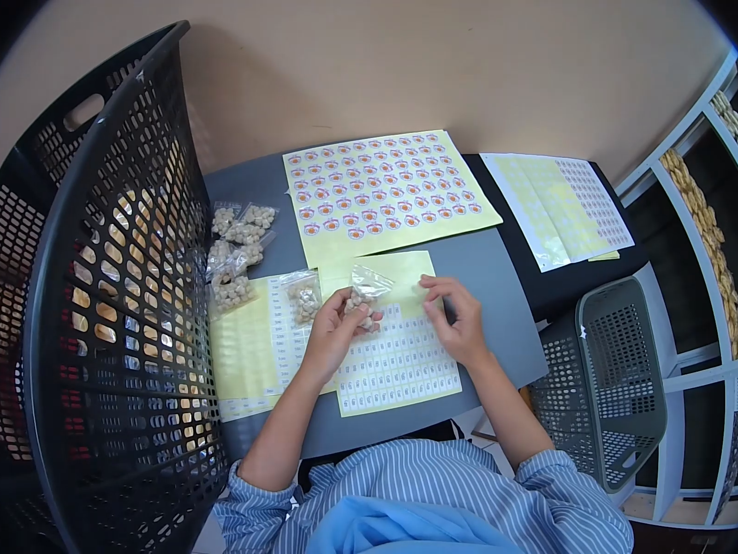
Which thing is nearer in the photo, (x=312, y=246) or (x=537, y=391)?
(x=312, y=246)

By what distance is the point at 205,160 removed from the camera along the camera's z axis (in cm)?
42.0

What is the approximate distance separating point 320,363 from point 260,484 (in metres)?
0.165

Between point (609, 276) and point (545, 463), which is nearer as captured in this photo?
point (545, 463)

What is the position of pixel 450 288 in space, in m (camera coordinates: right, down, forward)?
(0.096, 0.013, 0.328)

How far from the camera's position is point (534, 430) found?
0.286 metres

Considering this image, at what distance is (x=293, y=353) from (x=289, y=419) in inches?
3.78

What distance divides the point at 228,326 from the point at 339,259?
7.20 inches

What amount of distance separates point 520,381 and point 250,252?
1.433ft

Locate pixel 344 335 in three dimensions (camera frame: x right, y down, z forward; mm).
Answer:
(-26, 63, 301)

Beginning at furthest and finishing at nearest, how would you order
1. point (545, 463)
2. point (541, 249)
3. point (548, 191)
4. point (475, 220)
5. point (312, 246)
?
point (548, 191) → point (541, 249) → point (475, 220) → point (312, 246) → point (545, 463)

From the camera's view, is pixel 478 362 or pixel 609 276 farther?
pixel 609 276

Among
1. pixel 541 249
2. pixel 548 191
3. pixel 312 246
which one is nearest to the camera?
pixel 312 246

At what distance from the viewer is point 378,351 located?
1.191ft

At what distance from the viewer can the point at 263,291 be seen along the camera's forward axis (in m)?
0.379

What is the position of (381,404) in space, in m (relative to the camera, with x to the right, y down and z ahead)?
(0.015, 0.162, 0.337)

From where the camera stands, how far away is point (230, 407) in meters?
0.317

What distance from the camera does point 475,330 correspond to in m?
0.326

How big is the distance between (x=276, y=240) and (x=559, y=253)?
1.865 feet

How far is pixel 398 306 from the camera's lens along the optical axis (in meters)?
0.383

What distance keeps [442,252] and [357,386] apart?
0.232 m

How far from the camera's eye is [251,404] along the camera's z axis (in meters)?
0.322

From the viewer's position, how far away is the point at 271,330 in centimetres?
35.8
